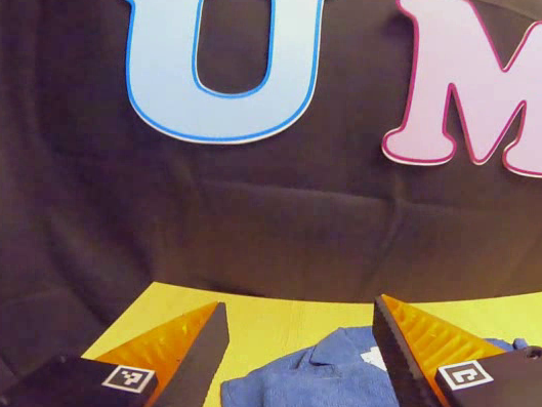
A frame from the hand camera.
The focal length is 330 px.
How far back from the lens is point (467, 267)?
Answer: 54 centimetres from the camera.
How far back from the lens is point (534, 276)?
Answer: 52 centimetres from the camera.
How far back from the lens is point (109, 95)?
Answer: 46 centimetres from the camera.
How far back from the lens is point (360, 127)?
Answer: 45 centimetres from the camera.
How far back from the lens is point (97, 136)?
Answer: 49 centimetres from the camera.
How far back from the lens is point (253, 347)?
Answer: 47 centimetres from the camera.
